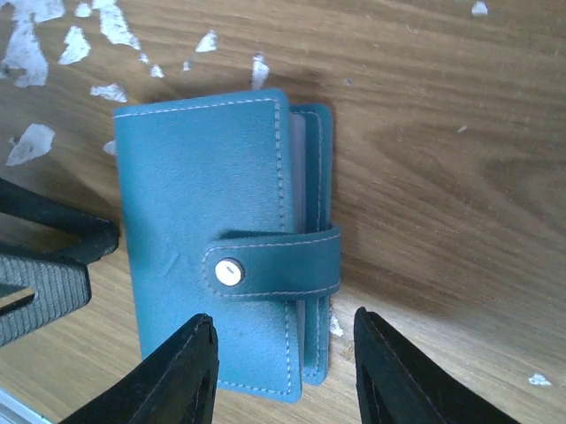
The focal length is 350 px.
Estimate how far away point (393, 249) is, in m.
0.120
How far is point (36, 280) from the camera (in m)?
0.108
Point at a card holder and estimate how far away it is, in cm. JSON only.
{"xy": [225, 174], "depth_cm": 11.2}
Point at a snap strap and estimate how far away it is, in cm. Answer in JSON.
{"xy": [284, 267], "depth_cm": 10.9}
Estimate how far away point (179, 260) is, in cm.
12.4
